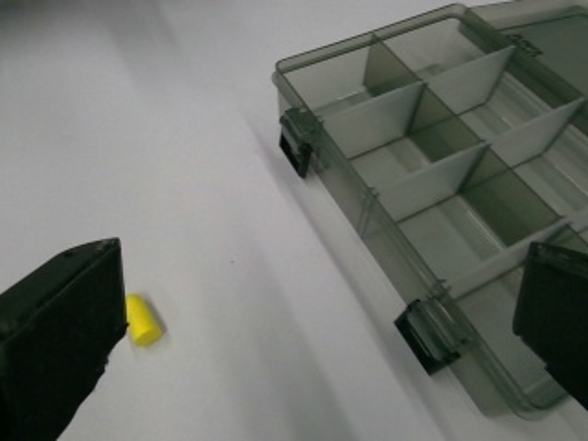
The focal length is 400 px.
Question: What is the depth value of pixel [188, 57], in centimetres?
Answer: approx. 28.9 cm

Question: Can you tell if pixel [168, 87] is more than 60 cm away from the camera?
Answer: no

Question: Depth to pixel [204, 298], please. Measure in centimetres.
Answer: approx. 19.4 cm

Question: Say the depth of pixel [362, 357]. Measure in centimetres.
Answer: approx. 18.1 cm

